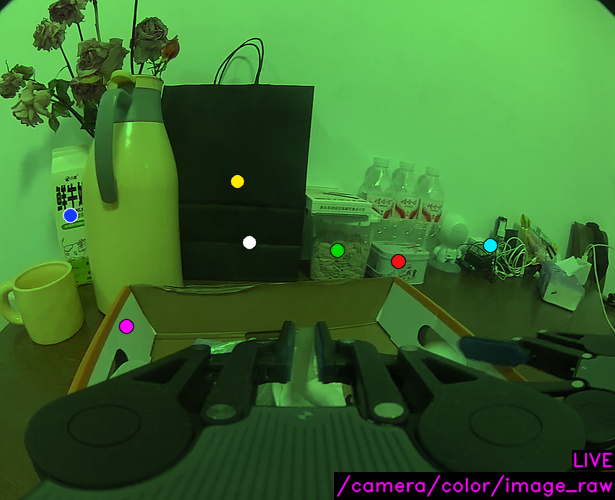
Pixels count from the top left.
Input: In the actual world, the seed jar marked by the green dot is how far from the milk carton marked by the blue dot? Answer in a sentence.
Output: The distance from the seed jar marked by the green dot to the milk carton marked by the blue dot is 0.449m.
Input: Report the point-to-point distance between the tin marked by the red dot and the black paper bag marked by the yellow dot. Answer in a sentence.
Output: The distance from the tin marked by the red dot to the black paper bag marked by the yellow dot is 0.307m.
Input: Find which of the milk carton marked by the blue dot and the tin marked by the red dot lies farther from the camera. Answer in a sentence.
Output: Depth comparison of the milk carton marked by the blue dot and the tin marked by the red dot: the farther is the tin.
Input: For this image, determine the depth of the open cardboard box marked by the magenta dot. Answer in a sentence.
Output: The estimated depth of the open cardboard box marked by the magenta dot from the camera is 0.229m.
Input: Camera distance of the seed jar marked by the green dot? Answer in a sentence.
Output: The seed jar marked by the green dot sits 0.476m from the camera.
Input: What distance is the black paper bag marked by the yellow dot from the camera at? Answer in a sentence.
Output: From where the picture was taken, the black paper bag marked by the yellow dot is about 0.432m away.
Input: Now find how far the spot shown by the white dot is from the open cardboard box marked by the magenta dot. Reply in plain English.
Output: Straight-line distance, the open cardboard box marked by the magenta dot to the spot shown by the white dot: 0.262m.
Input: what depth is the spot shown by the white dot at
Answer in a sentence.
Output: The camera is separated from the spot shown by the white dot by 0.461m.
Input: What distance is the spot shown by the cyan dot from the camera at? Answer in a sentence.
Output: From the viewpoint of this photo, the spot shown by the cyan dot is 0.585m away.
